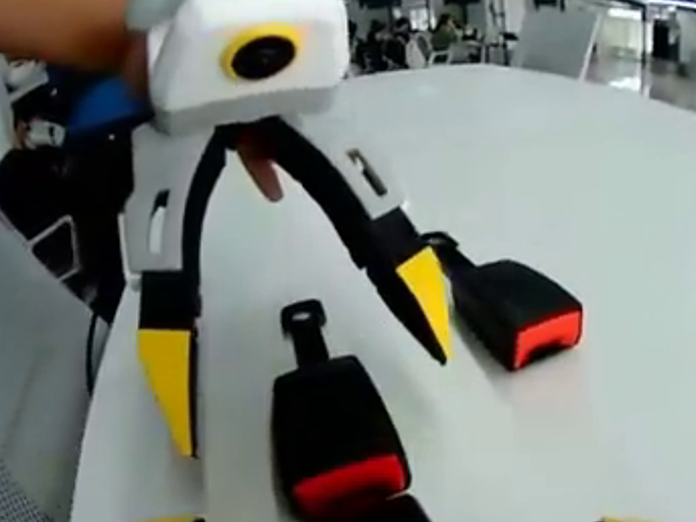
Input: How far away does the surface at (319,216) sit from the point where this was shot? Roughly is fine. Reply in plain English.
Output: The estimated depth of the surface at (319,216) from the camera is 42 cm.
Input: Which lies at a shorter distance from the camera: the surface at (301,350) or the surface at (419,474)? Reply in plain English.
Output: Between the surface at (301,350) and the surface at (419,474), the one that comes first in depth is the surface at (419,474).
Input: How far away from the viewer does the surface at (668,256) sit? Roughly is fine. Reply in plain English.
Output: The distance from the camera to the surface at (668,256) is 27 cm.
Input: So how far away from us is the surface at (189,167) in this picture? Roughly is fine. Reply in plain English.
Output: Measured from the camera, the surface at (189,167) is 16 cm away.
Input: What is the Euclidean distance between the surface at (319,216) and the surface at (419,474)? Roughly is fine. Reply in plain English.
Output: The surface at (419,474) lies at a distance from the surface at (319,216) of about 29 cm.
Input: What's the depth of the surface at (216,228) in this frame? Roughly is fine. Reply in plain English.
Output: Seen from the camera, the surface at (216,228) lies at a depth of 45 cm.
Input: Tell me how far it is between the surface at (668,256) and the surface at (301,350). Roughly is fine. Reply in plain English.
Output: A straight line from the surface at (668,256) to the surface at (301,350) would be 29 cm long.
Input: Given 300 cm, is the surface at (485,29) nearer the camera than that? True or false?
Output: false
